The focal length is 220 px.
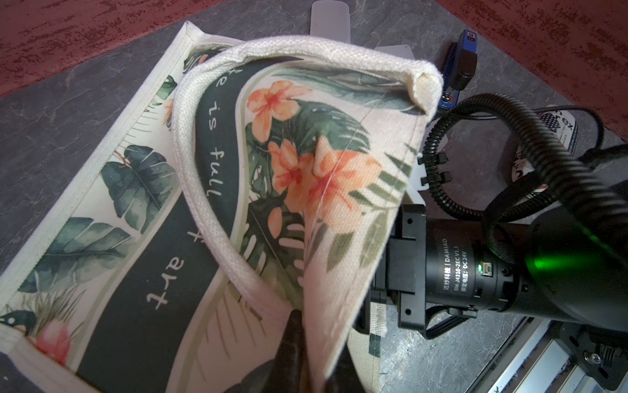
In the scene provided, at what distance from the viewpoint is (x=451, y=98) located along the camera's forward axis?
375mm

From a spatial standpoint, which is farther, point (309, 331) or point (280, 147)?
point (280, 147)

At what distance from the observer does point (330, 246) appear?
0.258 ft

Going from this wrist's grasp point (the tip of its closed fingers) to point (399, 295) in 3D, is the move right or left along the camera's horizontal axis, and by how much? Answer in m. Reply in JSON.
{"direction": "right", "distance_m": 0.047}

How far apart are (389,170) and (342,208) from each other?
2.4cm

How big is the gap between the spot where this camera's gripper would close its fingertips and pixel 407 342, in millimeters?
227

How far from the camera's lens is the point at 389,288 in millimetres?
117

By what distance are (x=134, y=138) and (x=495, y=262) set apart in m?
0.364

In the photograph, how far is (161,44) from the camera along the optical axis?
16.18 inches

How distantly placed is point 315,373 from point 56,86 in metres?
0.572

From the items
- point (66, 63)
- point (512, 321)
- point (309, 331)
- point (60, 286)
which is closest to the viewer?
point (309, 331)

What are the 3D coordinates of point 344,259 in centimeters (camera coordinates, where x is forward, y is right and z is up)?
(7.5, 1.1, -2.1)

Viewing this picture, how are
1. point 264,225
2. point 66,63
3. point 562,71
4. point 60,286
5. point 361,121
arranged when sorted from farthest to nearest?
point 562,71, point 66,63, point 60,286, point 264,225, point 361,121

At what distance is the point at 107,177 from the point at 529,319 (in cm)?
49.7

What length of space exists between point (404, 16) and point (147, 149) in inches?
20.80

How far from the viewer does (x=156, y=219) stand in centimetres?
18.0

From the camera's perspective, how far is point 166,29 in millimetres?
424

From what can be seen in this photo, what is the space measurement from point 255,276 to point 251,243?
0.68 inches

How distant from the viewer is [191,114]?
169 mm

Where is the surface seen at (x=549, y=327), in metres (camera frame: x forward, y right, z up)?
(0.267, 0.289, -0.151)

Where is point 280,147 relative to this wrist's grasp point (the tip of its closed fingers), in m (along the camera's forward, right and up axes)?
(0.027, -0.018, 0.075)

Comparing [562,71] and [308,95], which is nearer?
[308,95]

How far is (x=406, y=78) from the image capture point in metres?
0.106

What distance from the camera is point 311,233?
0.283ft

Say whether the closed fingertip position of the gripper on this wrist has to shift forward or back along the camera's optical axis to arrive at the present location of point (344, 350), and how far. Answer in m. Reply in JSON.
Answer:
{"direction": "back", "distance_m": 0.025}

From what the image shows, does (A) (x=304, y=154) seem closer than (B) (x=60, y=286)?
Yes

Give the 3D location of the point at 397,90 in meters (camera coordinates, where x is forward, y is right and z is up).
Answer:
(0.116, 0.045, 0.051)
